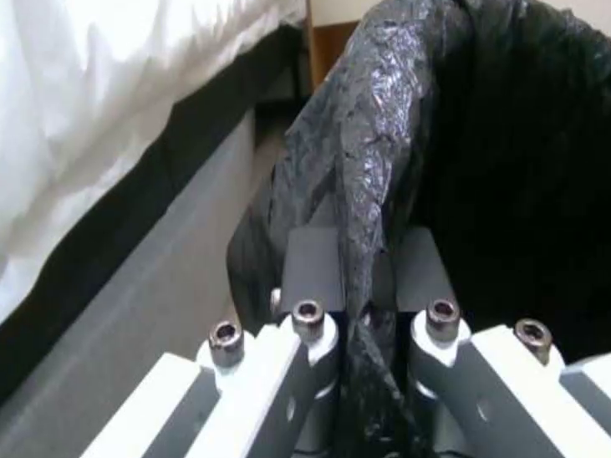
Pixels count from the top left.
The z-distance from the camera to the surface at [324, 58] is 1.250 m.
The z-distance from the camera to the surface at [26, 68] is 0.314 m.
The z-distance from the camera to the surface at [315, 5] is 1.152 m.
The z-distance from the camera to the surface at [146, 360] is 0.530 m.
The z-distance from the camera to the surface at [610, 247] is 0.204 m.
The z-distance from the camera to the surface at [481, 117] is 0.166 m.
